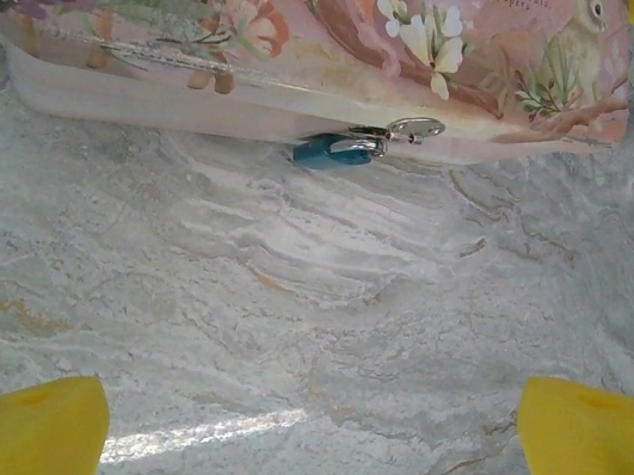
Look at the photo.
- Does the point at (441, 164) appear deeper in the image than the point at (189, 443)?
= Yes
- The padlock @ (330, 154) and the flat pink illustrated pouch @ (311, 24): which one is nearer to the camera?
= flat pink illustrated pouch
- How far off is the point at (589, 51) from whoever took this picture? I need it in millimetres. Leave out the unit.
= 196
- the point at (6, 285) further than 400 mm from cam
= No
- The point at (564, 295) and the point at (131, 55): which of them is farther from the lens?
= point at (564, 295)
